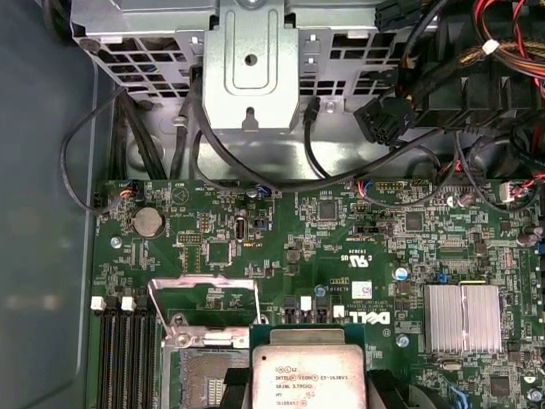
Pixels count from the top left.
The distance from the camera to the cpu cover at [207, 337] is 0.255 m.
Between the spot at [313, 127] and the green circuit board at [386, 228], the distance is 0.090 m.
Measured from the camera, the spot at [508, 249] is 0.261 m away.
From where the picture was taken, the green circuit board at [386, 228] is about 0.267 m away.
Relative to the camera, the spot at [389, 310] sits at a depth of 0.260 m.
